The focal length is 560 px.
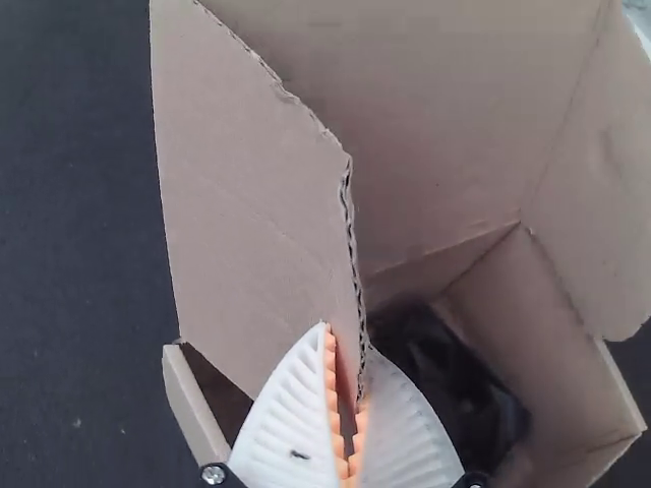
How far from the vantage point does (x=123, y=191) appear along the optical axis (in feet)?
0.971

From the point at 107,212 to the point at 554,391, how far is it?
0.849 feet

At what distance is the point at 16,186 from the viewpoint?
10.76 inches

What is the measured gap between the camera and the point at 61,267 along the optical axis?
26.2 centimetres

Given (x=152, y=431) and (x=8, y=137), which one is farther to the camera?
(x=8, y=137)

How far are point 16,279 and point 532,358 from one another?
0.905 feet

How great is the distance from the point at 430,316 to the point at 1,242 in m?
0.243

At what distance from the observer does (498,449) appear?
0.867ft

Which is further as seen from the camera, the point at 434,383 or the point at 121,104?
the point at 121,104

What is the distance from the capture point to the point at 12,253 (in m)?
0.255

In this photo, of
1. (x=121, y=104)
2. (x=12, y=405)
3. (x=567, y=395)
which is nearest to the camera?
(x=12, y=405)

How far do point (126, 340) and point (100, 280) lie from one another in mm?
36

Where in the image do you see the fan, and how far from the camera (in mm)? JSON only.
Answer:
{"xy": [463, 381], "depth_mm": 276}

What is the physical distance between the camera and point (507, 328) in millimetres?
282

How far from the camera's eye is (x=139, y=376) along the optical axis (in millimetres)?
252

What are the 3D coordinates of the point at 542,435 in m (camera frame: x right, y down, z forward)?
(0.104, 0.099, 0.275)

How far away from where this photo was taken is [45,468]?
0.211 meters

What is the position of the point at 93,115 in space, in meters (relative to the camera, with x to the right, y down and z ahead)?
(-0.164, -0.088, 0.313)
